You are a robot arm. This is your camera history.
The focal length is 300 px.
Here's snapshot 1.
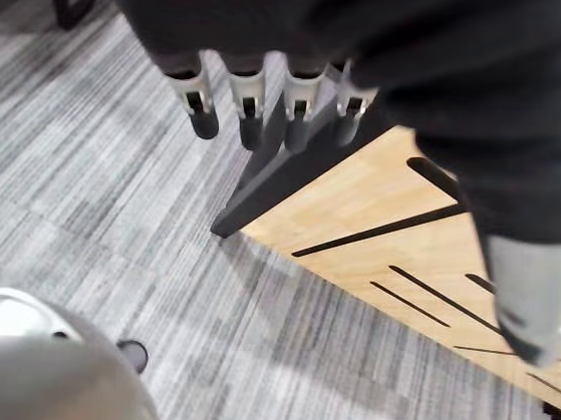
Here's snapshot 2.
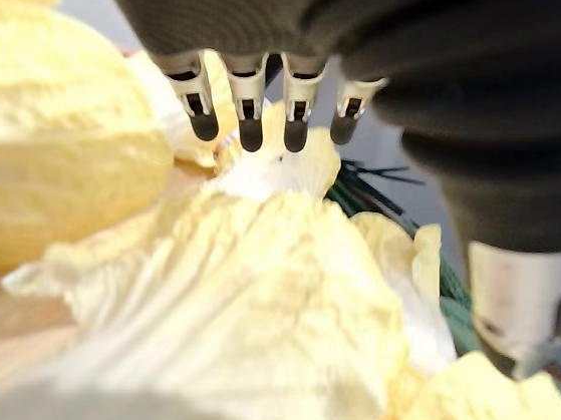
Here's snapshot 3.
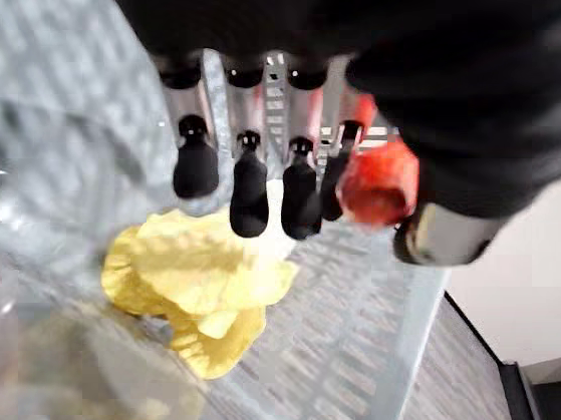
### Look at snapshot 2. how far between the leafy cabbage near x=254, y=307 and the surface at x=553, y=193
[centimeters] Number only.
7.7

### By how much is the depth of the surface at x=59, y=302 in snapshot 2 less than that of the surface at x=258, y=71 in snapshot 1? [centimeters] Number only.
4.6

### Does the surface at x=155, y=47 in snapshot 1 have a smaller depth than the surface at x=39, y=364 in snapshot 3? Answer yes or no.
yes

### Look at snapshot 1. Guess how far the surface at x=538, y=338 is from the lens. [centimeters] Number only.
10.4

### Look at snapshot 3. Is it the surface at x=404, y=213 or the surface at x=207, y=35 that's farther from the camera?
surface at x=404, y=213

